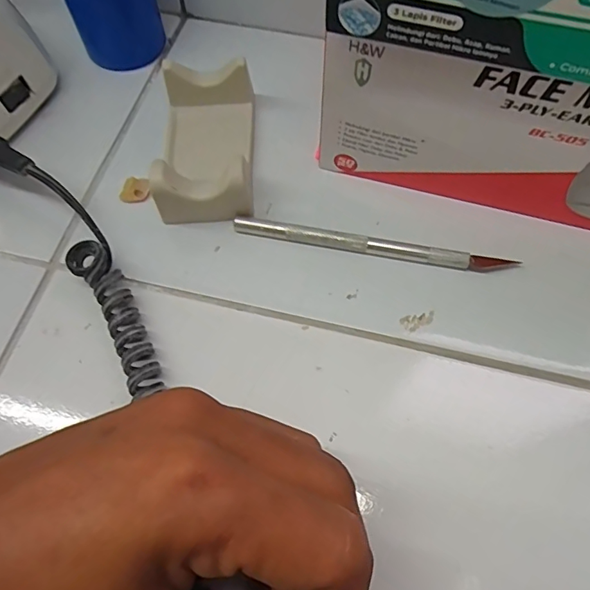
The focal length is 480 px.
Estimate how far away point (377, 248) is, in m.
0.23
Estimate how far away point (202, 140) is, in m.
0.23
